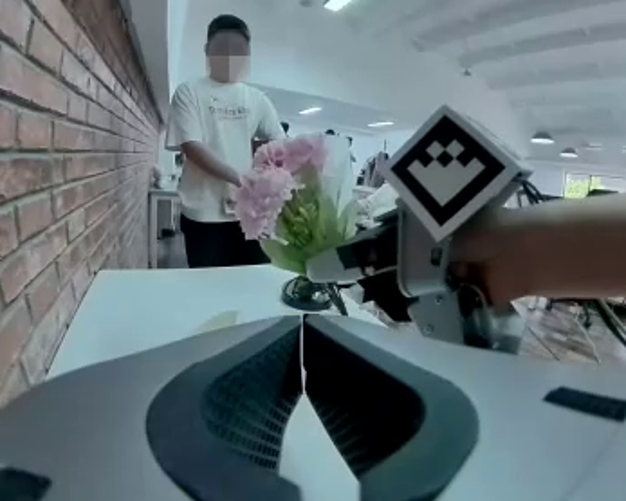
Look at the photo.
Say whether the point at x=331, y=200 is located less than 480 millimeters from the camera that shot this. Write 1 for yes and 0 for no.
1
Need the closer of the point at x=341, y=197 and the point at x=112, y=51 to the camera.
The point at x=341, y=197.
Need depth of the point at x=359, y=435 from the camera.
About 85 millimeters.
Tell me: the point at x=368, y=265 or the point at x=390, y=83, which is nearer the camera?
The point at x=368, y=265.
